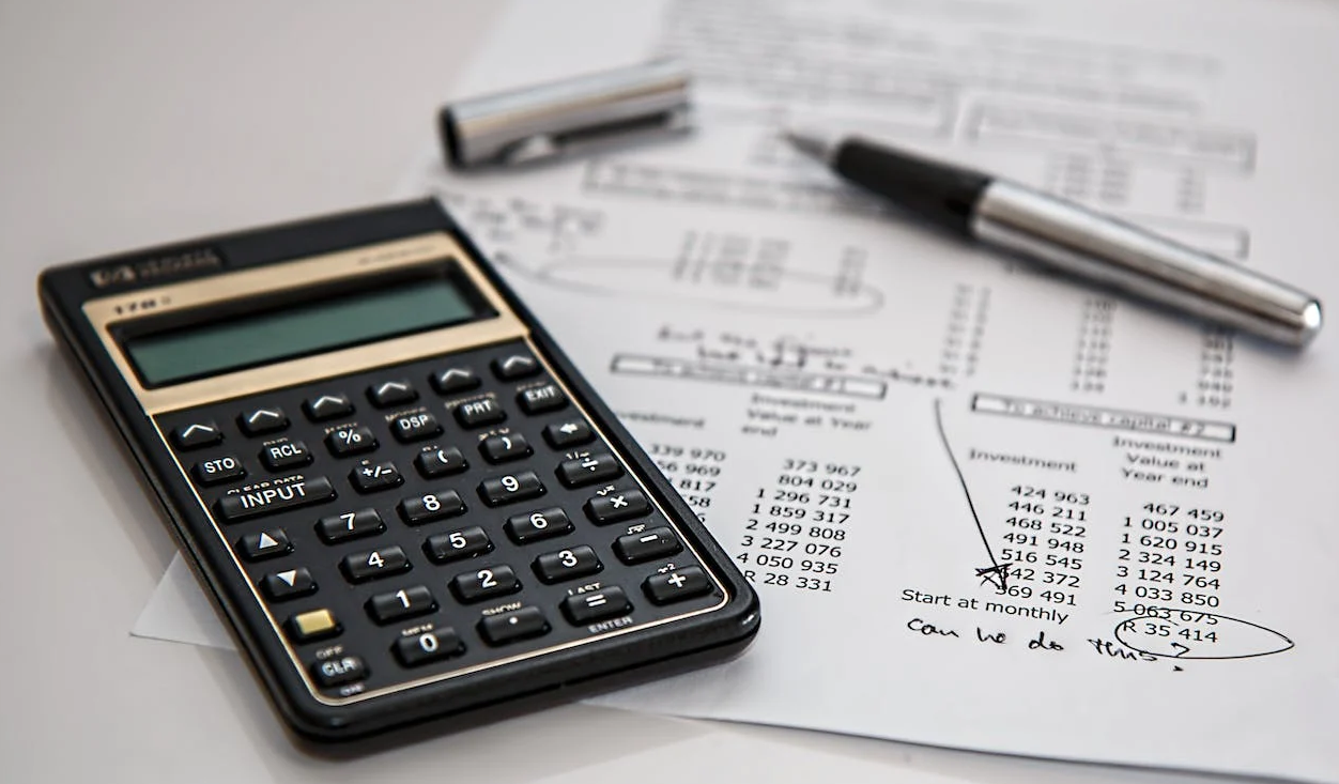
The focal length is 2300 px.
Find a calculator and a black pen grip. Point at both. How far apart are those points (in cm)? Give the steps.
Calculator: pixel (393, 473), depth ~ 40.5 cm
Black pen grip: pixel (913, 183), depth ~ 49.7 cm
Difference across the image ~ 11.8 cm
Depth difference = 49.7 - 40.5 = 9.2 cm
Straight-line distance = sqrt(difference across the image**2 + depth difference**2) = sqrt(11.8**2 + 9.2**2) = 15.0 cm
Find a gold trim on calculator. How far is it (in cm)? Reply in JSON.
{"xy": [340, 366], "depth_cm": 42.8}
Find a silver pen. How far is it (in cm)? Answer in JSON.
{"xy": [1074, 239], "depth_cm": 47.7}
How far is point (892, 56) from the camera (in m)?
0.57
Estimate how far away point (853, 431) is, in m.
0.44
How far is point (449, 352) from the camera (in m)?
0.43
